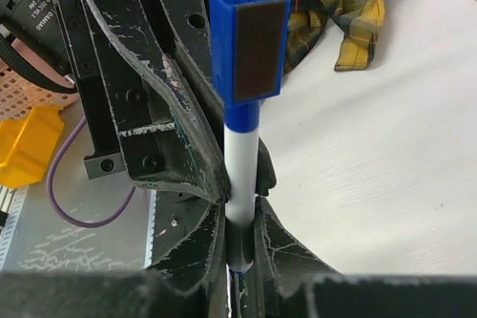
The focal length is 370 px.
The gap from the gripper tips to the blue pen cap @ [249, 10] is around 9.3 centimeters.
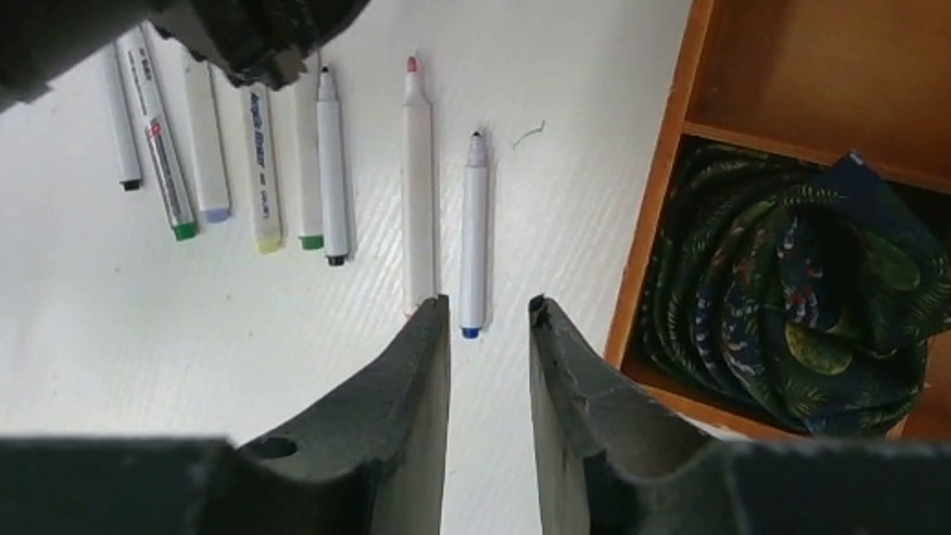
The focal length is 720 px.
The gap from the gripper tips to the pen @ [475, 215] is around 14.3 centimeters.
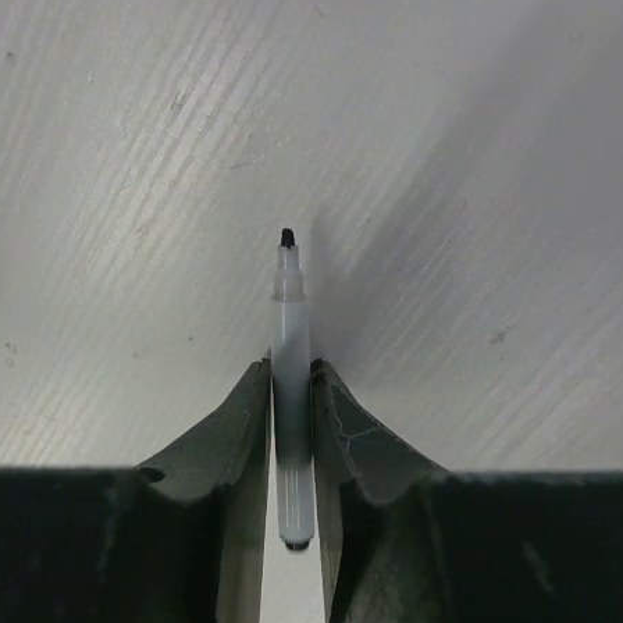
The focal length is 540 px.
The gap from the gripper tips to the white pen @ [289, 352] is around 2.5 centimeters.
